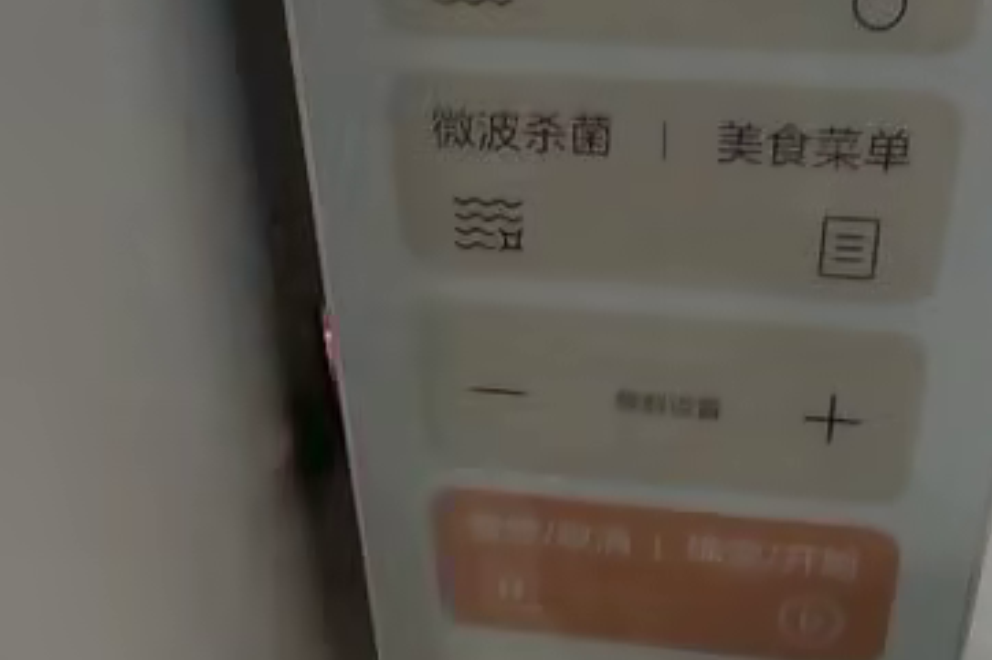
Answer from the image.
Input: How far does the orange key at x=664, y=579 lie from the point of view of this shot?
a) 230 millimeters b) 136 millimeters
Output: b
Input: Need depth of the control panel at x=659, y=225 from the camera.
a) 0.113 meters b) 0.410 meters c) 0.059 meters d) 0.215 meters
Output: a
